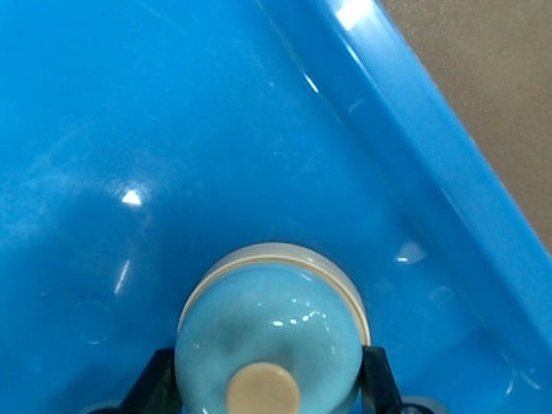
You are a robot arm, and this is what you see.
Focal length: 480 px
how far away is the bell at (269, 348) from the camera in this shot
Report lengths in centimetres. I'd estimate 13.1 cm.
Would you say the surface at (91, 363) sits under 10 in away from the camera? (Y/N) Y
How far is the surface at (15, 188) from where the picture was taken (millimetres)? 168 mm.
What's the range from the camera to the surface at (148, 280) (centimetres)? 17.0 cm or so.
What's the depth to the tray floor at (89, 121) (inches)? The tray floor at (89, 121) sits about 6.4 in away.
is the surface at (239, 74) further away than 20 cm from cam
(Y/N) N
